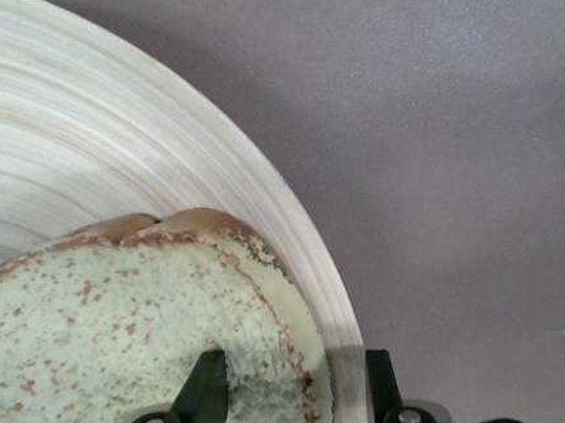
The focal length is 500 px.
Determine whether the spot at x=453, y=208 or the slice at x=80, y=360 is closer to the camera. the slice at x=80, y=360
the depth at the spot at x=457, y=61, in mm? 189 mm
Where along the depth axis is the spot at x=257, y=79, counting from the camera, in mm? 189 mm
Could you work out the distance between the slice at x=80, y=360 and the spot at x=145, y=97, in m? 0.080 m
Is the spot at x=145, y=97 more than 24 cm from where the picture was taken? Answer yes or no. no
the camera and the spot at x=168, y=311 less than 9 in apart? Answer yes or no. yes
